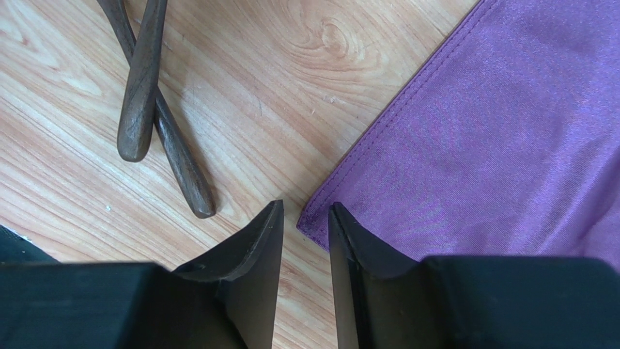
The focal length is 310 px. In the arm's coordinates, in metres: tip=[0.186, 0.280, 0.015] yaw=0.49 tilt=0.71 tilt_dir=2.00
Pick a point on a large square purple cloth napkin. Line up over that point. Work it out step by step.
Large square purple cloth napkin: at (478, 172)
Going straight down, the gripper lands at: (304, 208)
Gap right in the image ≈ 0.086 m
Gap up in the image ≈ 0.015 m
Image right, in the arm's axes = (cos(yaw), sin(yaw)) = (cos(0.49), sin(0.49)) = (0.882, 0.471)
Image up, in the arm's axes = (-sin(yaw), cos(yaw)) = (-0.471, 0.882)
Move = gap right · image right + gap up · image up = 0.086 · (0.882, 0.471) + 0.015 · (-0.471, 0.882) = (0.069, 0.054) m
New position = tip + move = (0.186, 0.280) + (0.069, 0.054) = (0.255, 0.334) m
Distance to move = √(0.069² + 0.054²) = 0.088 m
Lined up before the move (within 0.02 m)? 0.088 ≥ 0.02, so no
